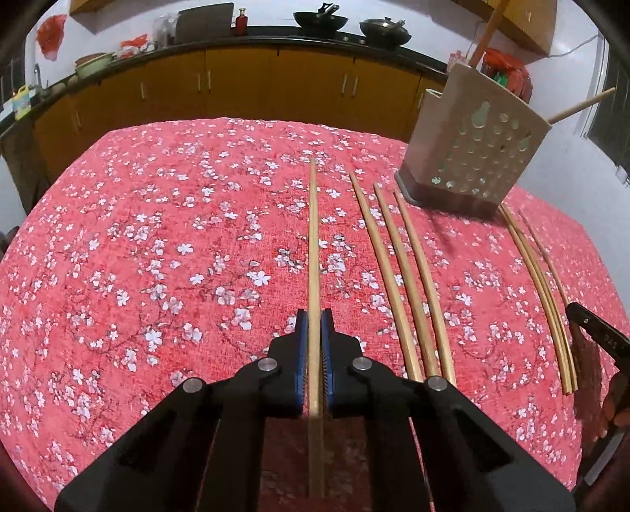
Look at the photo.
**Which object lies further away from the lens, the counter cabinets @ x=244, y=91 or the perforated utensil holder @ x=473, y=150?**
The counter cabinets.

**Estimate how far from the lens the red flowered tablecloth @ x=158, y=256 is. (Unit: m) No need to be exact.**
0.14 metres.

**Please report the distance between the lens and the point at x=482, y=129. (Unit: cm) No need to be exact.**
15 centimetres.

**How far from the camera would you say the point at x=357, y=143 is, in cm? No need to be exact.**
28 centimetres.

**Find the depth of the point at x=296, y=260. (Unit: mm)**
155 millimetres.

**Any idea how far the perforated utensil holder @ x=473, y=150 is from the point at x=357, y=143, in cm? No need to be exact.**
15 centimetres.

